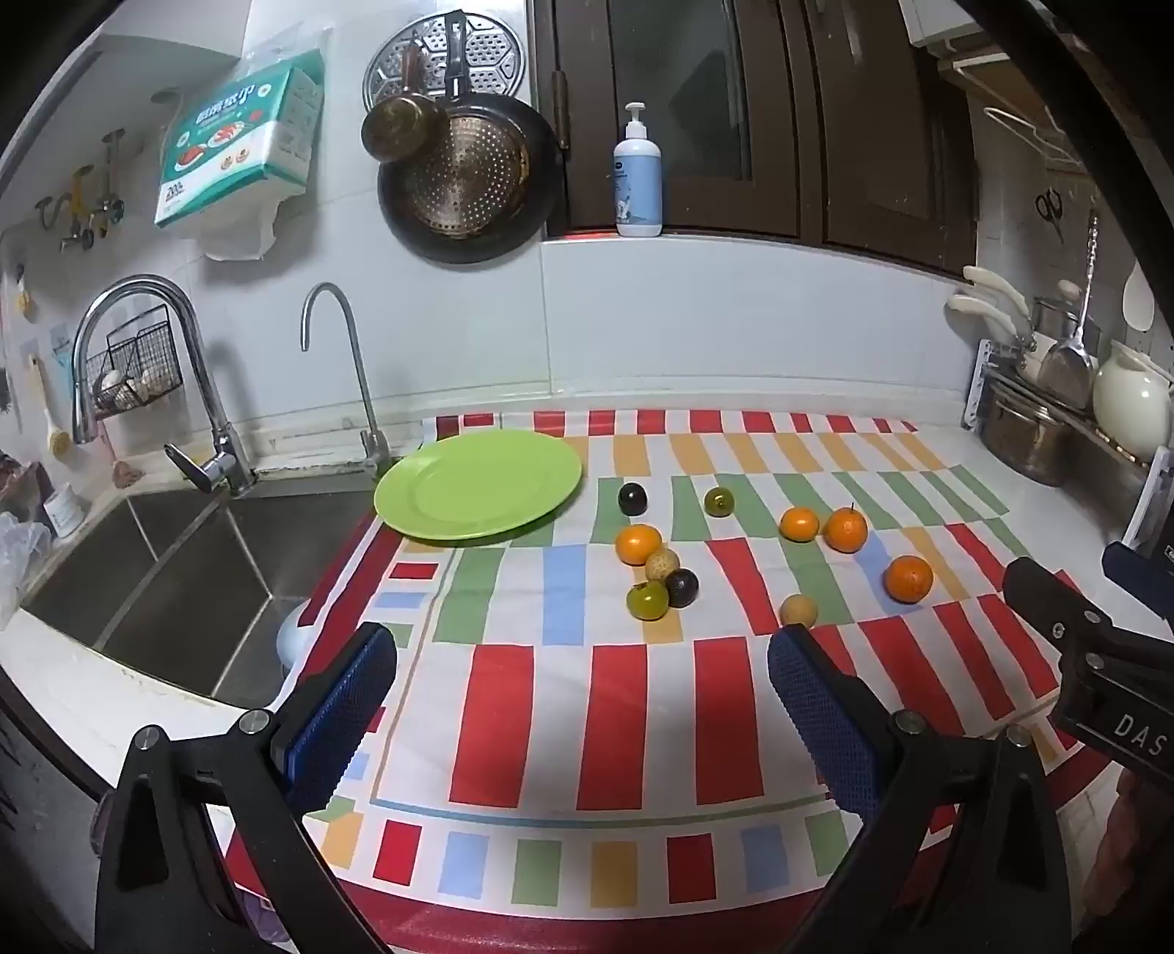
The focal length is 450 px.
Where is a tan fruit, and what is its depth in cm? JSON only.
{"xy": [662, 563], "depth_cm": 32.8}
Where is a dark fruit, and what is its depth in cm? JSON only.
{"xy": [632, 497], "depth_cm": 40.8}
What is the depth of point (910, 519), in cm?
37.9
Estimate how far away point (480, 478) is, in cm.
48.1
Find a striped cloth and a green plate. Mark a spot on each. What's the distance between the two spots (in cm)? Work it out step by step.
Striped cloth: at (632, 720), depth ~ 23.9 cm
Green plate: at (478, 485), depth ~ 46.8 cm
Difference in the image plane ~ 19.9 cm
Depth difference = 46.8 - 23.9 = 22.9 cm
Distance = sqrt(difference in the image plane**2 + depth difference**2) = sqrt(19.9**2 + 22.9**2) = 30.3 cm
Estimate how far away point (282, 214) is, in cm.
43.0
